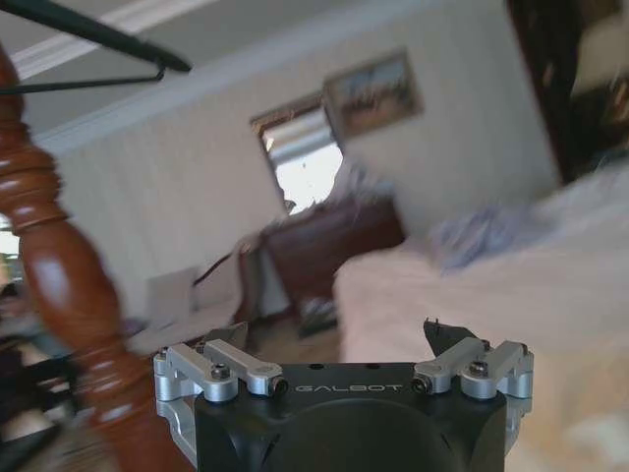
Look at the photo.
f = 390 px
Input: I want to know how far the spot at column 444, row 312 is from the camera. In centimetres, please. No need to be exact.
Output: about 86 centimetres
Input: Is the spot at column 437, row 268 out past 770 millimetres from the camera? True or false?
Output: true
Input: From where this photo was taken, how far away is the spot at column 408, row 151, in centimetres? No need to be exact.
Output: about 361 centimetres
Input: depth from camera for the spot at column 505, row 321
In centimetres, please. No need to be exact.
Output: about 72 centimetres
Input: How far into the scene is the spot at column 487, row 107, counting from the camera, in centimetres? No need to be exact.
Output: about 355 centimetres
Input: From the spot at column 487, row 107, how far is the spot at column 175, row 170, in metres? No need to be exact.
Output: about 2.98 metres
